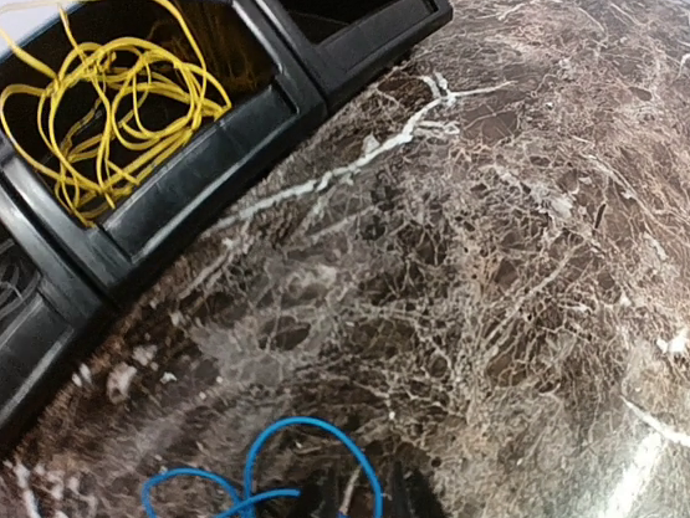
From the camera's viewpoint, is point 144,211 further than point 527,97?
No

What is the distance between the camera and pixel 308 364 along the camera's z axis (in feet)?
0.485

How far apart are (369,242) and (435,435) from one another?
80 millimetres

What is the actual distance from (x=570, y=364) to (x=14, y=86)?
30.3 cm

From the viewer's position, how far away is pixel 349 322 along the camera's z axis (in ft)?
0.508

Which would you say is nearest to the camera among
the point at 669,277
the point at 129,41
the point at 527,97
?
the point at 669,277

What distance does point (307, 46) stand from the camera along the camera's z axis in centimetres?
16.9

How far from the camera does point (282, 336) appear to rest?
0.507ft

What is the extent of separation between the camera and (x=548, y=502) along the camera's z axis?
0.112m

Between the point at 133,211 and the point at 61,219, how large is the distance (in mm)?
27

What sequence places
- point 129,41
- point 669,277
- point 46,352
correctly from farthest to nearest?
point 129,41, point 669,277, point 46,352

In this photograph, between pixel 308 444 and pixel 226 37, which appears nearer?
pixel 308 444

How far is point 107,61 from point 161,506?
0.211m

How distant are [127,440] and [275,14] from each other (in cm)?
18.1

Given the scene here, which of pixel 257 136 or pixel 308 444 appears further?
pixel 257 136

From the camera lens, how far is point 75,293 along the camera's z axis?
12.5 centimetres

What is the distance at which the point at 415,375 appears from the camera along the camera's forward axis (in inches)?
5.58

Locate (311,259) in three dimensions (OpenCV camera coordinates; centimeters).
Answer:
(-1.4, 0.0, 17.2)

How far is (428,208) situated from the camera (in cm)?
18.0

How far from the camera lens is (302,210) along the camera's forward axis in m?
0.185

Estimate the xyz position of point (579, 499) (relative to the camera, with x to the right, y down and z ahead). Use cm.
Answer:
(7.7, 8.0, 11.0)

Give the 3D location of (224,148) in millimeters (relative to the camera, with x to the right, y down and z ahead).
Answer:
(-47, -43, 157)

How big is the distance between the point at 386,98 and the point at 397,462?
0.599 feet
